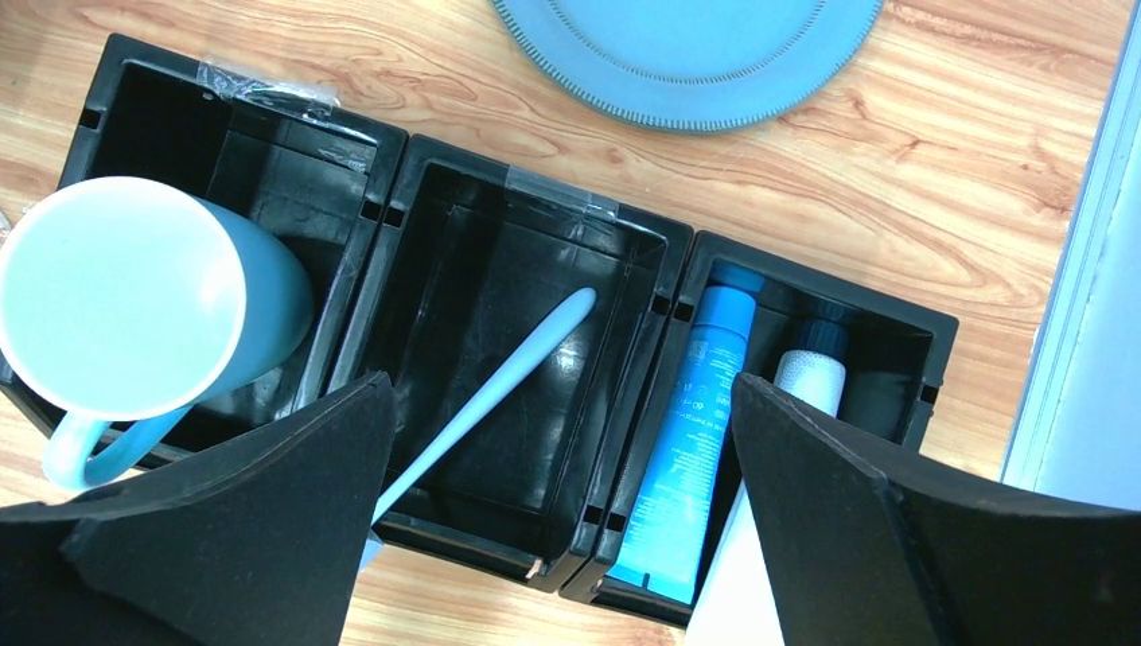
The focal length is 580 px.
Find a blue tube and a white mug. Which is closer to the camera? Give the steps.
Blue tube: pixel (659, 555), depth ≈ 26.8 cm
White mug: pixel (156, 295), depth ≈ 20.0 cm
Comparison: 20.0 < 26.8
Answer: white mug
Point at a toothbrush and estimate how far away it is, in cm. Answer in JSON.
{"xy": [548, 335], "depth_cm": 28.8}
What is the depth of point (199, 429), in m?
0.28
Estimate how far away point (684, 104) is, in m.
0.30
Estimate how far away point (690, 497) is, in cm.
26.8
